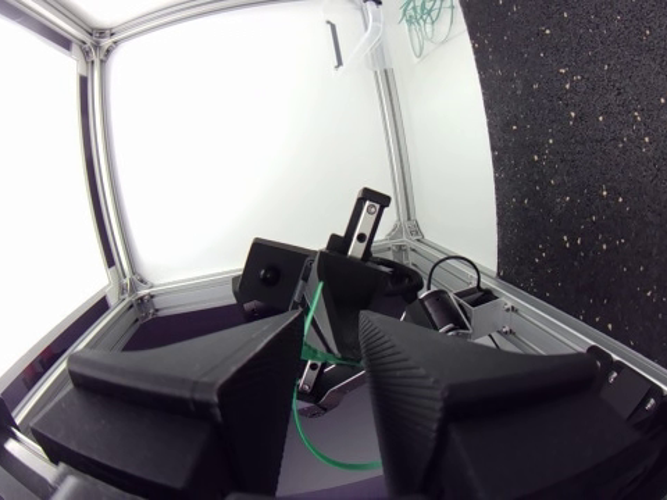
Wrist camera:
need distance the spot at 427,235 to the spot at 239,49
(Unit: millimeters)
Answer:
approx. 662 mm
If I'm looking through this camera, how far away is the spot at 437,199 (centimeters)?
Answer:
approx. 64.8 cm
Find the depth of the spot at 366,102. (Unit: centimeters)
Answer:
approx. 73.4 cm
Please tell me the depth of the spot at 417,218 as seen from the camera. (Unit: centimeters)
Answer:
approx. 77.6 cm
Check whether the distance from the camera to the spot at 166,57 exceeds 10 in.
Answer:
yep
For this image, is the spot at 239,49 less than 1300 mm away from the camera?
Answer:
yep
